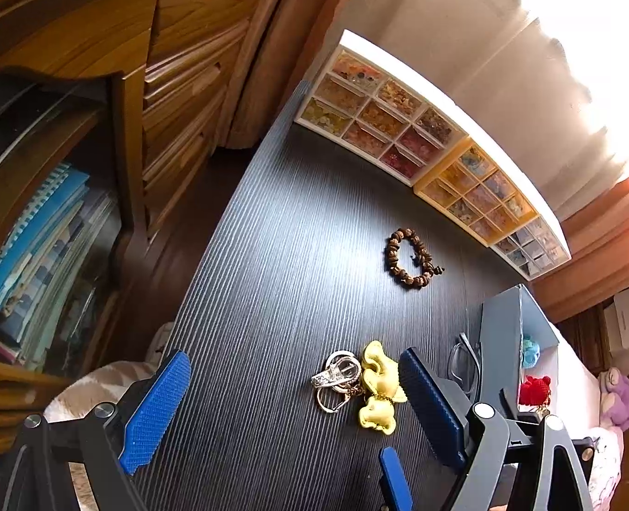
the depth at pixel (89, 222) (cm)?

The camera is 28.1 cm from pixel (89, 222).

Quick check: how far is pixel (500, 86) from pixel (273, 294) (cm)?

Around 93.5 cm.

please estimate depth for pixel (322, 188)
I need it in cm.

28.2 cm from the camera.

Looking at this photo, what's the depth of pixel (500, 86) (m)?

Close to 0.625 m.

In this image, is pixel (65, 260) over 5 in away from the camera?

yep

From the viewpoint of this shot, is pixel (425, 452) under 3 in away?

nope

